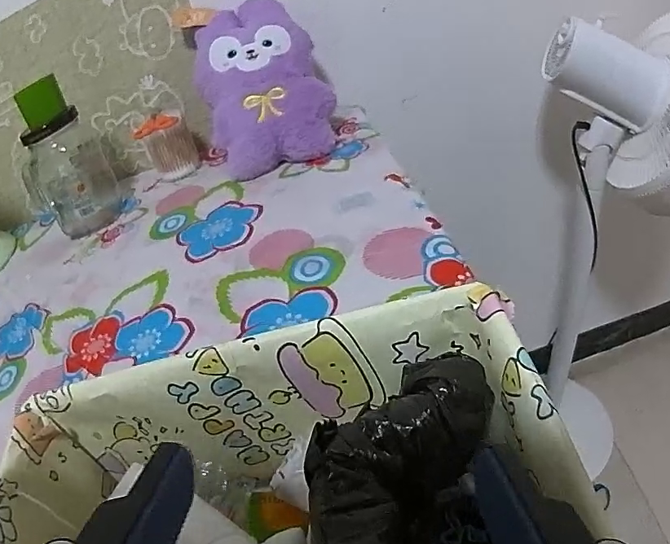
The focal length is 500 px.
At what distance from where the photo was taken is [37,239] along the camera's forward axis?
1.897 feet

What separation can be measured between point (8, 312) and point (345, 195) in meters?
0.369

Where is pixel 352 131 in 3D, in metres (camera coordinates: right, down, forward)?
(0.020, -0.164, 0.571)

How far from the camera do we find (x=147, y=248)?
466 mm

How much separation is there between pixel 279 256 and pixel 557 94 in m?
0.555

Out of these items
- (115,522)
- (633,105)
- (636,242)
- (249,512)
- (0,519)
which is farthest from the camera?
(636,242)

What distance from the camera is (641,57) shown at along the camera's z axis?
0.488m

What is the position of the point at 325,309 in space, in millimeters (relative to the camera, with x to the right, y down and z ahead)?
(-6, 25, 336)

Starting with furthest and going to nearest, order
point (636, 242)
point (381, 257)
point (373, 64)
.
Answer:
1. point (636, 242)
2. point (373, 64)
3. point (381, 257)

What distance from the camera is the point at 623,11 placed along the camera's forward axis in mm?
618

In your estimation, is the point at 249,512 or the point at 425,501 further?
the point at 249,512

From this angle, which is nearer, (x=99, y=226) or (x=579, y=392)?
(x=99, y=226)

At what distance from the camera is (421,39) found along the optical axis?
622mm

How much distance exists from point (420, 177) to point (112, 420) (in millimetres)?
632

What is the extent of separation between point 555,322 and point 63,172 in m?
0.924

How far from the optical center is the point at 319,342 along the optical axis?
0.177 metres

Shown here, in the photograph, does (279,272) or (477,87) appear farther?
(477,87)

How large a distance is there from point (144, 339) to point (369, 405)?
0.742 ft

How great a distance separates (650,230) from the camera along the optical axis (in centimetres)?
89.7

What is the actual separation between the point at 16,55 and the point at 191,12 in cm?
24.3

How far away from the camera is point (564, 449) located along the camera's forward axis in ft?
0.388

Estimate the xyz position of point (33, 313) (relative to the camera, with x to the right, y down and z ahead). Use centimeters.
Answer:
(-29.6, 3.5, 43.0)

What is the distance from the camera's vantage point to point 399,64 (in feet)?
2.097
